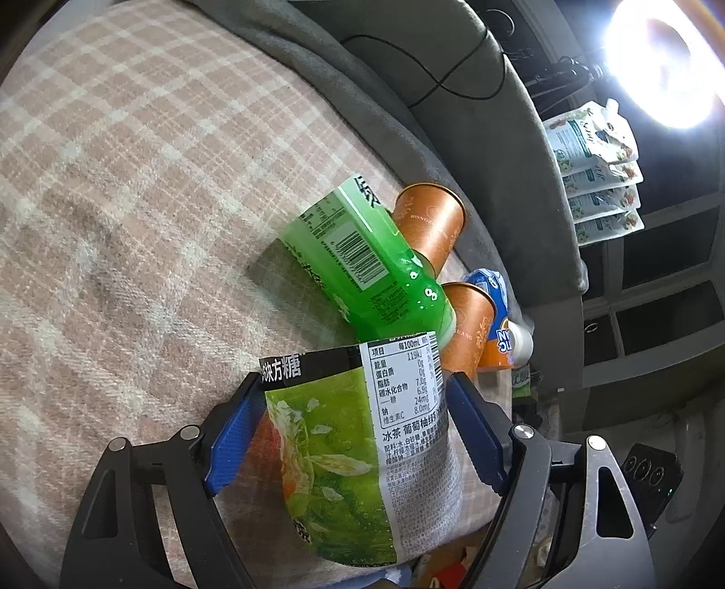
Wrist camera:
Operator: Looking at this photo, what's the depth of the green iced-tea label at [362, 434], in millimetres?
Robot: 83 mm
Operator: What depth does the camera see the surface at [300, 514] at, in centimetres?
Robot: 8.6 cm
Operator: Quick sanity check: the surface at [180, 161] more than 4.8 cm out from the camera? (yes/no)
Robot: yes
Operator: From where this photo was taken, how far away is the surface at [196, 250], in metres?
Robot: 0.123 m
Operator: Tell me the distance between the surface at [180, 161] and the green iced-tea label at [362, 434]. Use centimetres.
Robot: 16.3 cm
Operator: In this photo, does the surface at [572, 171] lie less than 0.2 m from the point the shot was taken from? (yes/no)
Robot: no
